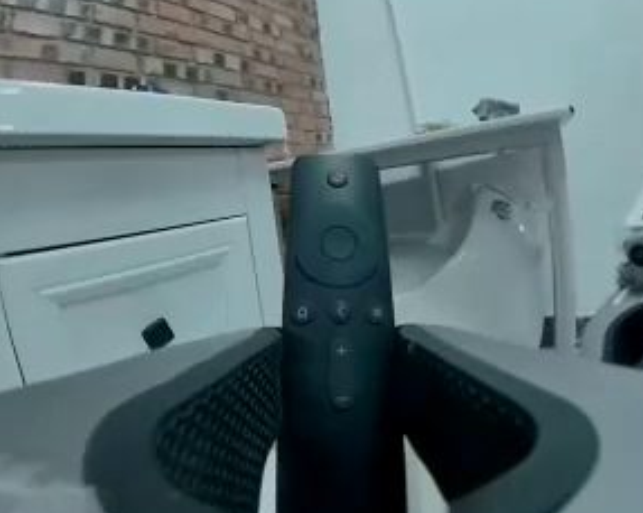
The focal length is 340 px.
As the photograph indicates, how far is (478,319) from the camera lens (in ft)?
2.28

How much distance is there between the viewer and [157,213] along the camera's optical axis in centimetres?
34.6

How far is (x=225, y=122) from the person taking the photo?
376 mm

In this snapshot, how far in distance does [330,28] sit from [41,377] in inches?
62.82

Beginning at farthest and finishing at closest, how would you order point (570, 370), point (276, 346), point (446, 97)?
point (446, 97)
point (276, 346)
point (570, 370)

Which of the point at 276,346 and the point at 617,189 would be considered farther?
the point at 617,189

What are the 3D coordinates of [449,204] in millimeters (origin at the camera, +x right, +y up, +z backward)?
(468, 173, -1190)

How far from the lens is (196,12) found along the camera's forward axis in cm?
81.7

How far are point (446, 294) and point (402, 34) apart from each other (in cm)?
105.9

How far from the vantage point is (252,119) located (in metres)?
0.41

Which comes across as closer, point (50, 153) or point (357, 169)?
point (357, 169)

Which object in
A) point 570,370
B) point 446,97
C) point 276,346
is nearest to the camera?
point 570,370

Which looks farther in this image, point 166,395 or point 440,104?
point 440,104

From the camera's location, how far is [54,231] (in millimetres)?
268

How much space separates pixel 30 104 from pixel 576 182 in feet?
4.35

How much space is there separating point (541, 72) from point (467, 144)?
0.71m

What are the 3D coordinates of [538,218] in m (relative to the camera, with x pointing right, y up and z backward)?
(0.480, 0.061, -0.679)

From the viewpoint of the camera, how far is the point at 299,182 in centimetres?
12.9

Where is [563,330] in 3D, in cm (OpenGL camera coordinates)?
(49.0, -17.9, -63.6)

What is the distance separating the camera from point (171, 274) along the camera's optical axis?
1.194 ft

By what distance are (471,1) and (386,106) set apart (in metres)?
0.54

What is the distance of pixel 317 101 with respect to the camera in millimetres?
1337

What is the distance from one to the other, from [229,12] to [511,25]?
3.330 ft
